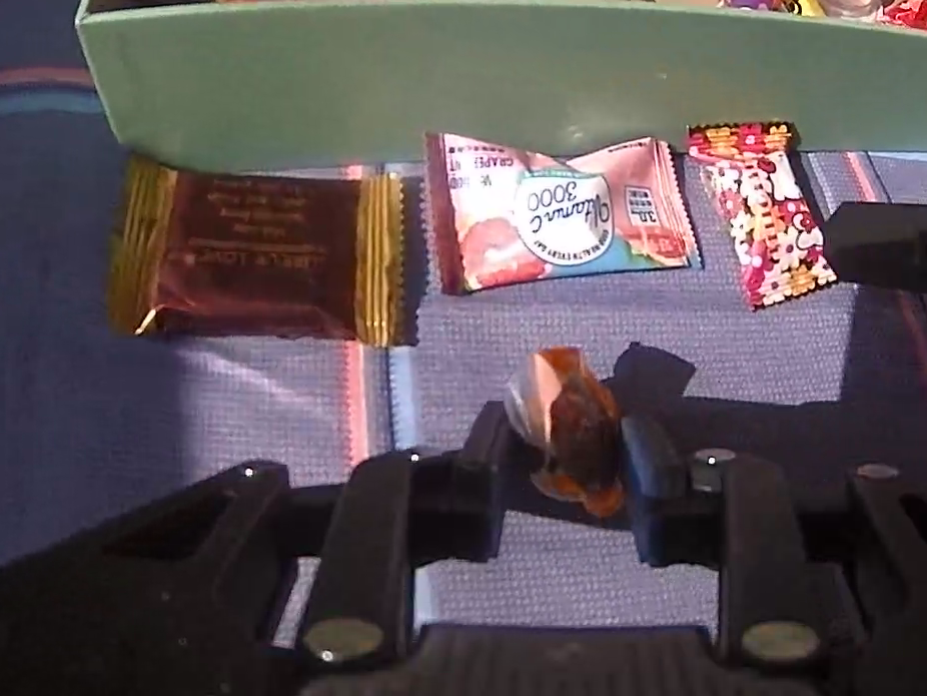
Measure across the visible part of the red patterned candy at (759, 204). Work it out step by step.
Physical size ≈ 5.4 cm
Edges: (735, 125), (788, 298)
Size in the image = √((788 − 735)² + (298 − 125)²) = 181 px
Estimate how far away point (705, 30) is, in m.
0.18
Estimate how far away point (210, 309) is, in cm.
15.8
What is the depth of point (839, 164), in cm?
24.0
